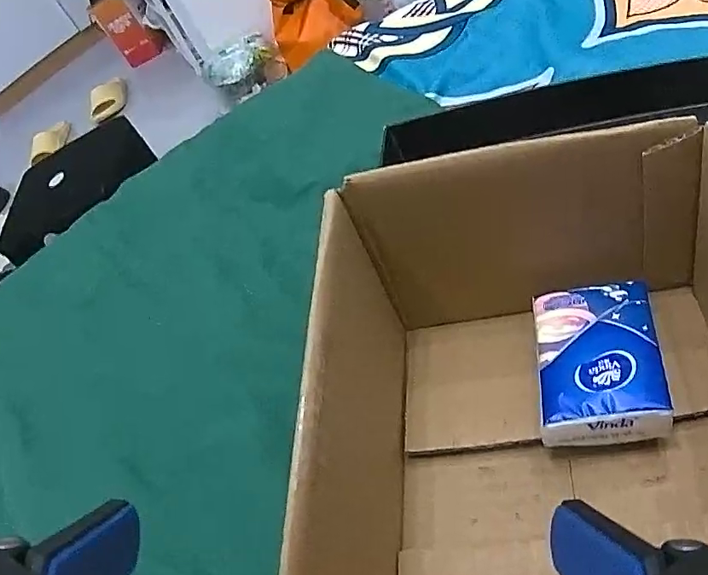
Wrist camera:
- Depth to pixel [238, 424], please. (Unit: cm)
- Its depth is about 32 cm.
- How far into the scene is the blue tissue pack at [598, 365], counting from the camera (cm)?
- 23 cm.
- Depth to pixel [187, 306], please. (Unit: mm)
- Close to 397 mm.
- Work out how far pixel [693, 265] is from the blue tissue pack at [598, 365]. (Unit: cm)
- Close to 7 cm.
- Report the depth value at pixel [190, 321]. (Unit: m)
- Depth: 0.39 m.
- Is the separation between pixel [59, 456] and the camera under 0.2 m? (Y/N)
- N.
